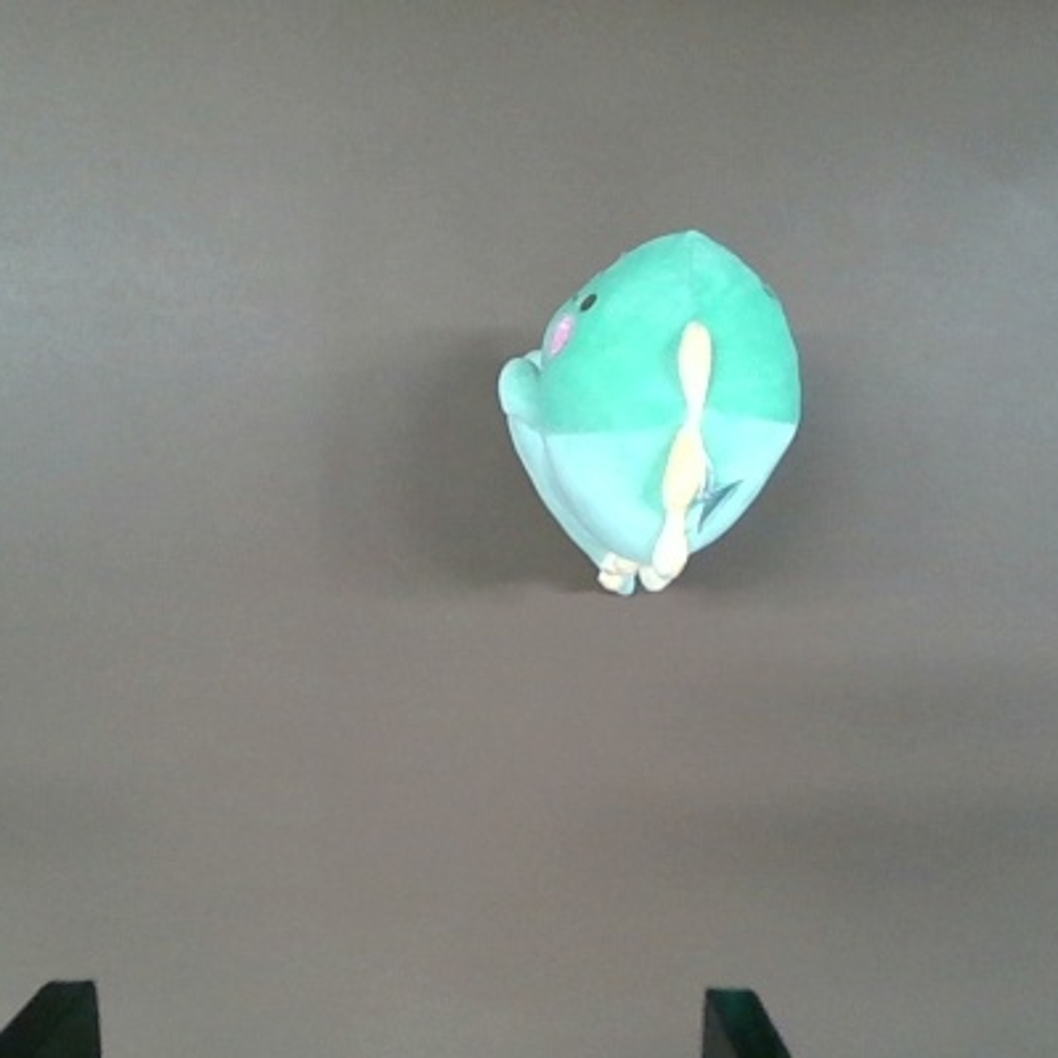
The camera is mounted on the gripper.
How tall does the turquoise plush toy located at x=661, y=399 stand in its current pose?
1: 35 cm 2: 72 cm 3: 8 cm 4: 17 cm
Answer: 4
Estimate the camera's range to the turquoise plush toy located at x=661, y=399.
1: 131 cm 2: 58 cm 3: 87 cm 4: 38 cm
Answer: 4
